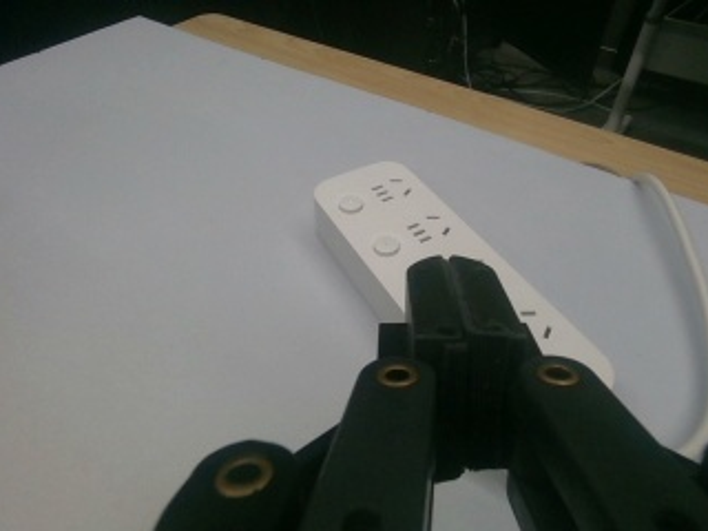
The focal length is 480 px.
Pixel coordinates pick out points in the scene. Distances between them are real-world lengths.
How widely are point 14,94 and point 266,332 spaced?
0.391 m

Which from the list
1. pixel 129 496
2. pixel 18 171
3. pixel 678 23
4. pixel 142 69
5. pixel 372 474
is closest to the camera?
pixel 372 474

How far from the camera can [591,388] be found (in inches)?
2.54

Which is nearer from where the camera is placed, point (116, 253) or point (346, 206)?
point (346, 206)

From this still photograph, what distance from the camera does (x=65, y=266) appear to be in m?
0.313

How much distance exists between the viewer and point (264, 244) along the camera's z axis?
0.322 m

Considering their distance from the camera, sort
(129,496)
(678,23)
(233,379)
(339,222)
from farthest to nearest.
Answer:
(678,23)
(339,222)
(233,379)
(129,496)

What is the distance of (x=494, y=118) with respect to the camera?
455 mm

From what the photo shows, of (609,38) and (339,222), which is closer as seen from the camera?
(339,222)

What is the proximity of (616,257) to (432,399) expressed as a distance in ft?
0.936

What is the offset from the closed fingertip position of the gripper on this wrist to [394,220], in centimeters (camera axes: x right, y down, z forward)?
(0.7, -3.3, 17.3)

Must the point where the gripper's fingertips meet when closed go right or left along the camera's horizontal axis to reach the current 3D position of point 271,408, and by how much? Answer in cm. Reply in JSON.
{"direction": "left", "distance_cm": 5.8}

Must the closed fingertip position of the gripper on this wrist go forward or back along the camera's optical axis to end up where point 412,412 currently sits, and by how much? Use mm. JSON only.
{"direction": "back", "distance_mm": 48}

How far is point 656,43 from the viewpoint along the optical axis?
1369 mm

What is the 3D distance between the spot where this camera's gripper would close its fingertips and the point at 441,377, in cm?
3.8

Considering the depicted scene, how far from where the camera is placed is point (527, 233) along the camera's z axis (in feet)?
1.049

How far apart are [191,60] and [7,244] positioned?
0.940ft

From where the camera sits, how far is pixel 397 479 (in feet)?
0.171

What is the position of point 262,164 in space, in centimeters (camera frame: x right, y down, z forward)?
(-7.1, -7.9, 38.4)

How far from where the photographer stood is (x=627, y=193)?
1.122 ft

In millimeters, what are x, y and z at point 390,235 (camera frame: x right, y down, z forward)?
(21, -17, 275)

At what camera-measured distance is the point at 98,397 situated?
247 mm

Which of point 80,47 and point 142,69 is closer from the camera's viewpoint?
point 142,69

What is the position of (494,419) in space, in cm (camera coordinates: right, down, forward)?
(2.3, 2.5, 7.6)

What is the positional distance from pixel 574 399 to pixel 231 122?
41.7 centimetres

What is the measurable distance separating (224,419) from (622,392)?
0.200 meters

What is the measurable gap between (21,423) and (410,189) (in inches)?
9.36
